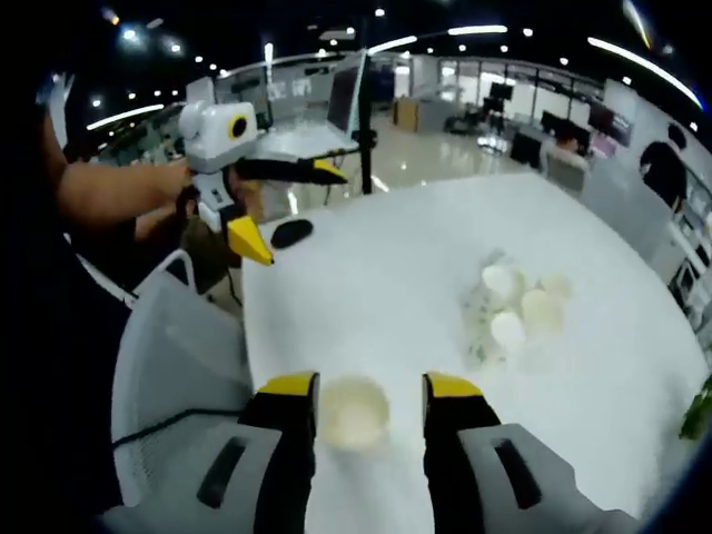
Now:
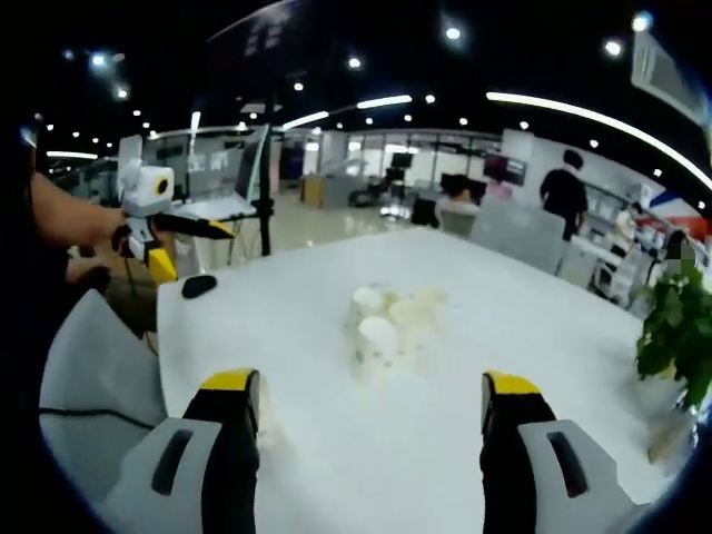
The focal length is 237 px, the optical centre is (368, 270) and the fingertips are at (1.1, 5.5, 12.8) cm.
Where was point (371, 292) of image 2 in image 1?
[500, 270]
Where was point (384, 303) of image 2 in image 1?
[515, 291]
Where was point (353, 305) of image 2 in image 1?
[480, 287]
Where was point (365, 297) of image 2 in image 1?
[495, 279]
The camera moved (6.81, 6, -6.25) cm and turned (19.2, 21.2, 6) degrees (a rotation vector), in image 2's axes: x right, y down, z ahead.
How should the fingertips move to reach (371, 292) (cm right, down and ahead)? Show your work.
Match in image 1: (500, 270)
Lens distortion: large, but it has little effect on this depth
Without the rotation = (500, 270) rotated by (-19.2, -21.2, -6) degrees = (407, 339)
Parallax in y = 339 - 292 = 47 px
Pixels from centre = 339 - 270 = 69 px
Depth = (focal length · move down - pixels from centre · move ahead) / parallax = (237 · 6 - 69 · (-6.25)) / 47 = (1422 - (-431.25)) / 47 = 1853.25 / 47 = 39.4 cm
Right of the camera = (x - centre x) · depth / focal length = (371 - 368) · 39.4 / 237 = 0.5 cm
Down from the camera = (y - centre y) · depth / focal length = (292 - 270) · 39.4 / 237 = 3.7 cm
From the fingertips = (right, down, depth) - fingertips = (0.5, 3.7, 39.4) - (1.1, 5.5, 12.8) = (-0.6, -1.8, 26.6) cm
Would the fingertips close on that exact spot? no
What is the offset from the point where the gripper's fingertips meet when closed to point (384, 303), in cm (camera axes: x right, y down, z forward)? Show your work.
Match in image 1: (515, 291)
Lens distortion: large, but it has little effect on this depth
Without the rotation = (515, 291) rotated by (-19.2, -21.2, -6) degrees = (423, 357)
Parallax in y = 357 - 303 = 54 px
Pixels from centre = 357 - 270 = 87 px
Depth = (focal length · move down - pixels from centre · move ahead) / parallax = (237 · 6 - 87 · (-6.25)) / 54 = (1422 - (-543.75)) / 54 = 1965.75 / 54 = 36.4 cm
Right of the camera = (x - centre x) · depth / focal length = (384 - 368) · 36.4 / 237 = 2.5 cm
Down from the camera = (y - centre y) · depth / focal length = (303 - 270) · 36.4 / 237 = 5.1 cm
From the fingertips = (right, down, depth) - fingertips = (2.5, 5.1, 36.4) - (1.1, 5.5, 12.8) = (1.4, -0.4, 23.6) cm
Would the fingertips close on that exact spot? no
